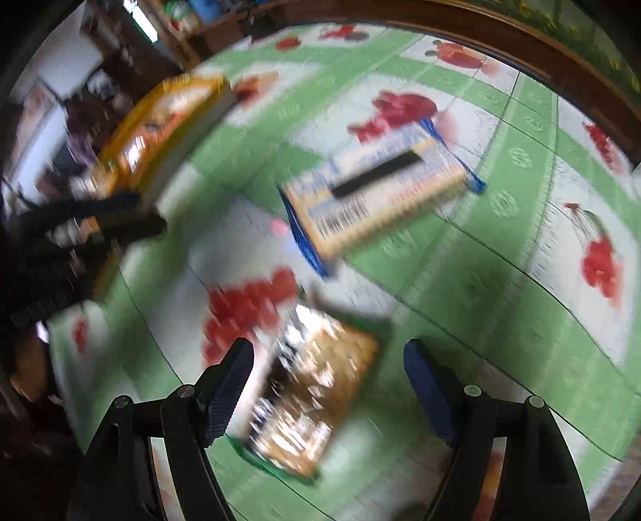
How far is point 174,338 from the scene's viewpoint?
0.502 feet

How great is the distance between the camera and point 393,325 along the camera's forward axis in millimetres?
125

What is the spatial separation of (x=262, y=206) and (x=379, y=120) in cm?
11.6

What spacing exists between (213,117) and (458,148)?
239mm

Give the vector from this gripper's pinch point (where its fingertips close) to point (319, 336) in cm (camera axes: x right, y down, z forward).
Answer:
(-0.5, -0.4, 0.2)

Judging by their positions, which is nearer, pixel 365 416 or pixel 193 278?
pixel 365 416

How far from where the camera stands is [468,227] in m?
0.130

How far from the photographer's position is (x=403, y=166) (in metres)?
0.125

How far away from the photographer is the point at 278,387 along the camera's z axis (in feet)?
0.421

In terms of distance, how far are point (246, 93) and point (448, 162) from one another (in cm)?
24.9

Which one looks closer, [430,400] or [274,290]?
[430,400]

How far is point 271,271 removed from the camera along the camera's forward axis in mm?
149

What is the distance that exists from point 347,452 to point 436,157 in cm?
17.5

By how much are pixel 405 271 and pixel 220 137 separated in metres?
0.218

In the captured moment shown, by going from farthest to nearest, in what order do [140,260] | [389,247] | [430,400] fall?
[140,260], [389,247], [430,400]

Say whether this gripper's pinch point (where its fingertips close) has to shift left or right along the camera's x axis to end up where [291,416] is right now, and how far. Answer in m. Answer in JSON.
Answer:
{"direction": "left", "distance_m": 0.021}

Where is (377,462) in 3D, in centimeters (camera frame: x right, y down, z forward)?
(2.8, 10.2, 10.5)

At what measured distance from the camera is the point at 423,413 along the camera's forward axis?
109 millimetres

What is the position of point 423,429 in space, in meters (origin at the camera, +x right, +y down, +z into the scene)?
(0.051, 0.082, 0.106)

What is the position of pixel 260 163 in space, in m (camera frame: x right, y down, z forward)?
(-0.053, -0.090, 0.178)

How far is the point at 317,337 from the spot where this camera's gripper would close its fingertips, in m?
0.007

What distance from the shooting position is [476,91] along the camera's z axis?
157 millimetres

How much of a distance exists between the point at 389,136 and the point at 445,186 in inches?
1.95

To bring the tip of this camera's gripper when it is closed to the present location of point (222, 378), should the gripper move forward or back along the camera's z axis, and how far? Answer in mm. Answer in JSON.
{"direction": "back", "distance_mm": 51}

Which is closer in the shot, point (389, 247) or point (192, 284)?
point (389, 247)

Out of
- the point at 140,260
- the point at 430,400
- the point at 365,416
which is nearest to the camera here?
the point at 430,400

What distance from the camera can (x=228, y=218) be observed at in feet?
0.554
